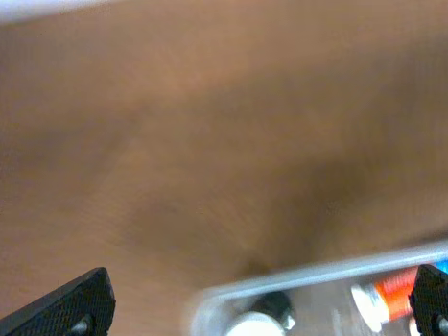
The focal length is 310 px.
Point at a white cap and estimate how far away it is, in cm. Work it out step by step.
Pixel: (255, 330)
Opposite edges: (228, 328), (283, 328)
Apparent size = 283 - 228 = 55 px
Actual size: about 3.4 cm
Depth = focal length * actual size / apparent size = 310 * 3.4 / 55 = 19.2 cm
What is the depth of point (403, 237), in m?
0.292
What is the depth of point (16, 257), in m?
0.297
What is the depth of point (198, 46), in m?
0.337
